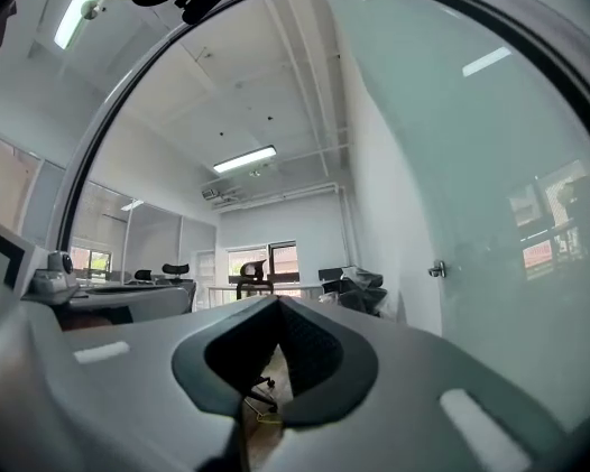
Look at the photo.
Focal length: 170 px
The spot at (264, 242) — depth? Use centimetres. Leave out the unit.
444.2
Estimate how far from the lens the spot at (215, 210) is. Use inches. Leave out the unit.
178.5
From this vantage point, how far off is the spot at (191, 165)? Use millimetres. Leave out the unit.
3698
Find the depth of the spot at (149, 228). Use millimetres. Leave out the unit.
2717
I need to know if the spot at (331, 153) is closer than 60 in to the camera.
No.
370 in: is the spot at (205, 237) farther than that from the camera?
No.
